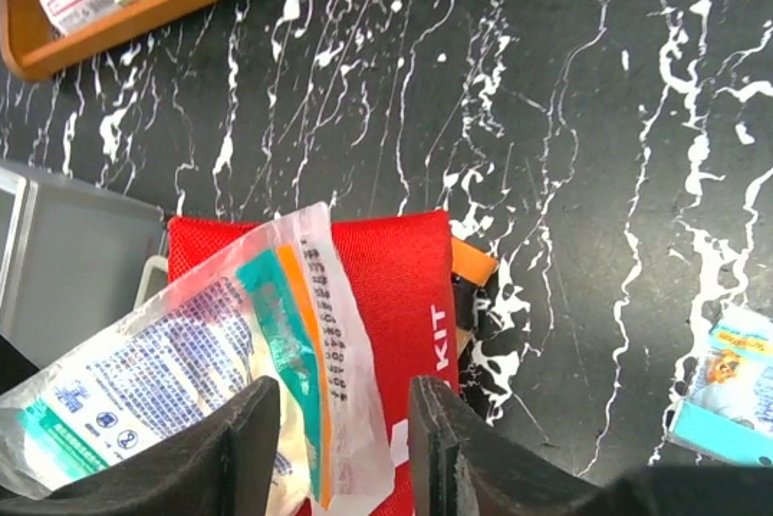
Q1. State whether the pouch at (387,262) appears left or right of the gripper.
A1. Right

Q2. State whether the packet at (186,361) appears left or right of the gripper.
A2. Left

Q3. How far forward until the jaws are level with the packet at (186,361)?
A3. 0.01 m

Q4. How far ahead along the tool axis is the pouch at (387,262) from the TCP?
A4. 0.07 m

